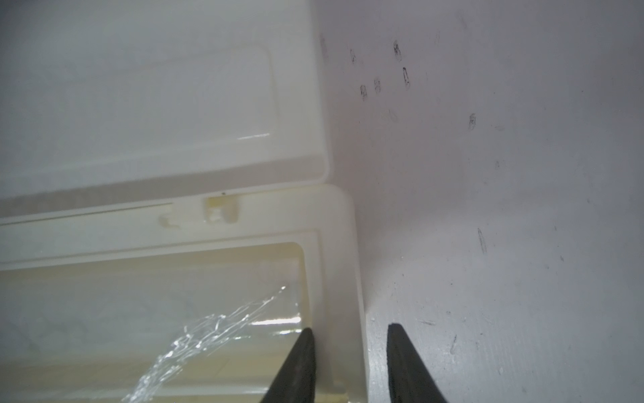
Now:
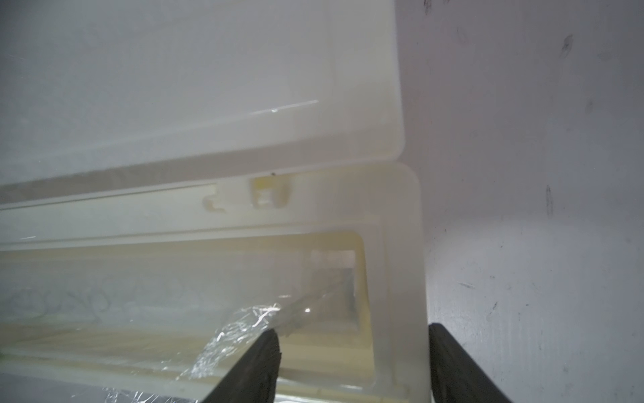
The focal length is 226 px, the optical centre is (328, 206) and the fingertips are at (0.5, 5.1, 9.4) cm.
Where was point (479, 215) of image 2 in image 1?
[425, 257]
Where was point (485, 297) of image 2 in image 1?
[446, 332]
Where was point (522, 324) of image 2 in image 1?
[480, 353]
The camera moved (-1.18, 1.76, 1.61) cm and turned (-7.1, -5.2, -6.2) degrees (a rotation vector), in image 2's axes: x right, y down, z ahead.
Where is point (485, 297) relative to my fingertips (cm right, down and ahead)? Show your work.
In image 1: (446, 332)
Lens distortion: small
With the camera's turn undone = (446, 332) rotated by (7.1, 5.2, 6.2) degrees = (452, 315)
Shift in x = 452 - 485 = -33 px
Pixels from centre = 452 - 328 = 124 px
Depth = (focal length * move right - pixels from centre * move ahead) / shift = (226 * (-1.18) - 124 * 1.61) / (-33) = (-266.68 - 199.64) / (-33) = -466.32 / (-33) = 14.1 cm
Right of the camera ≈ 9.8 cm
Down from the camera ≈ 5.3 cm
From the fingertips = (right, down, depth) - fingertips = (9.8, 5.3, 14.1) - (0.5, 5.1, 9.4) = (9.3, 0.2, 4.7) cm
If I closed now, would that point be between the fingertips? no
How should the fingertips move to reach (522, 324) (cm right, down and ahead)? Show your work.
In image 1: (480, 353)
Lens distortion: small
With the camera's turn undone = (480, 353) rotated by (7.1, 5.2, 6.2) degrees = (483, 339)
Shift in x = 483 - 522 = -39 px
Pixels from centre = 483 - 328 = 155 px
Depth = (focal length * move right - pixels from centre * move ahead) / shift = (226 * (-1.18) - 155 * 1.61) / (-39) = (-266.68 - 249.55) / (-39) = -516.23 / (-39) = 13.2 cm
Right of the camera ≈ 11.4 cm
Down from the camera ≈ 6.5 cm
From the fingertips = (right, down, depth) - fingertips = (11.4, 6.5, 13.2) - (0.5, 5.1, 9.4) = (10.9, 1.4, 3.8) cm
If I closed now, would that point be between the fingertips? no
